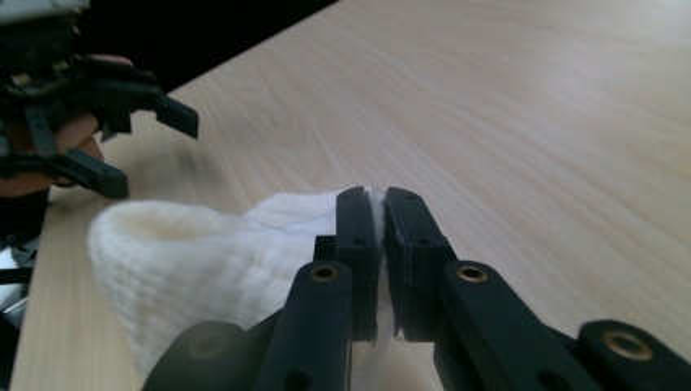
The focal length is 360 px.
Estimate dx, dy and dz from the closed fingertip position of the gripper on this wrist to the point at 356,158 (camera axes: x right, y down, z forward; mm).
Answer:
(0, -34, 156)

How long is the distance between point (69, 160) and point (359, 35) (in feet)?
0.988

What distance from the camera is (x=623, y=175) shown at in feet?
0.647

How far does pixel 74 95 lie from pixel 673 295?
1.238ft

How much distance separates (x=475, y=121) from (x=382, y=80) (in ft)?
0.340

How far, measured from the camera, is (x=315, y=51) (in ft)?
1.315

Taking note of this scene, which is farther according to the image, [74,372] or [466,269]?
[74,372]

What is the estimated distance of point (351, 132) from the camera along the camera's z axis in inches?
11.37

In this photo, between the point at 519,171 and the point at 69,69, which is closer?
the point at 519,171

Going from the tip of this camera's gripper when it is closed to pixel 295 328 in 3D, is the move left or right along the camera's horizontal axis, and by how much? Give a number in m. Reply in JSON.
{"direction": "left", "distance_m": 0.017}

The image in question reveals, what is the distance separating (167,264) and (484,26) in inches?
13.10

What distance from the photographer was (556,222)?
0.191 meters

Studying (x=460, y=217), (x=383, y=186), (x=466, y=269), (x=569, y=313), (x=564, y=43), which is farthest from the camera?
(x=564, y=43)

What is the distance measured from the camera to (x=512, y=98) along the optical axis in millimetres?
261

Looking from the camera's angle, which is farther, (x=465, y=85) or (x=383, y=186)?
(x=465, y=85)

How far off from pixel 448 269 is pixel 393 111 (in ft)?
0.773

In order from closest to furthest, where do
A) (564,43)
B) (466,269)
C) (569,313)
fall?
(466,269)
(569,313)
(564,43)

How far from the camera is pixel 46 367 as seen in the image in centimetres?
23.0

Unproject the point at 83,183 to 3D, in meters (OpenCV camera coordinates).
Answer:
(-0.166, -0.007, 0.224)

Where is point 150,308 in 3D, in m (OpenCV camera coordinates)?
(-0.091, 0.054, 0.166)

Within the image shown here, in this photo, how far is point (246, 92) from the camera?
0.388m

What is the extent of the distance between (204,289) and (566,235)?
183mm

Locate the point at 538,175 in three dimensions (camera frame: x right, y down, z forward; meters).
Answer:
(0.117, -0.012, 0.213)

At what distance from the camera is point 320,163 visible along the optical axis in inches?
10.86

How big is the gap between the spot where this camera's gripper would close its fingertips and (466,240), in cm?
10.7

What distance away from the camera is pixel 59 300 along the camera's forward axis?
0.267m

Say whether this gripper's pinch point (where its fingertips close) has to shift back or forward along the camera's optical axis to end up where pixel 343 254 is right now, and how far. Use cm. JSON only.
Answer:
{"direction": "back", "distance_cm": 3.6}
